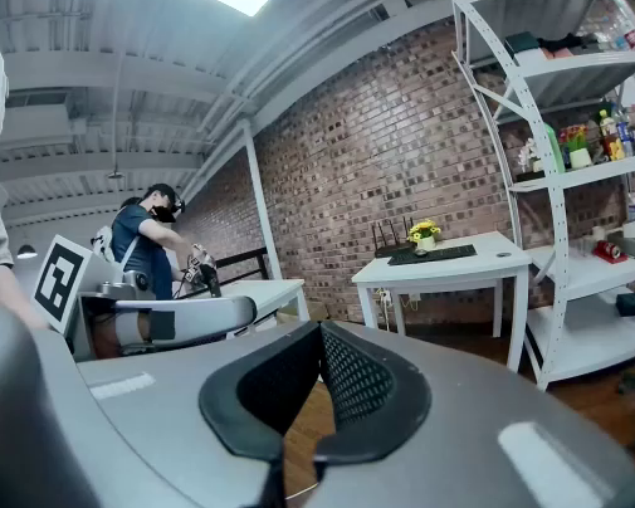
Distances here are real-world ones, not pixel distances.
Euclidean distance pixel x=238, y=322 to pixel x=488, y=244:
114 centimetres
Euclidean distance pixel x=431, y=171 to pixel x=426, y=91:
59 centimetres
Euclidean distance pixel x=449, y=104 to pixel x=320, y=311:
206 centimetres
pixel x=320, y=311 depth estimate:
192 centimetres
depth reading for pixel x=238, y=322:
13 centimetres
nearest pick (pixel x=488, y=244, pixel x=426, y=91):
pixel x=488, y=244
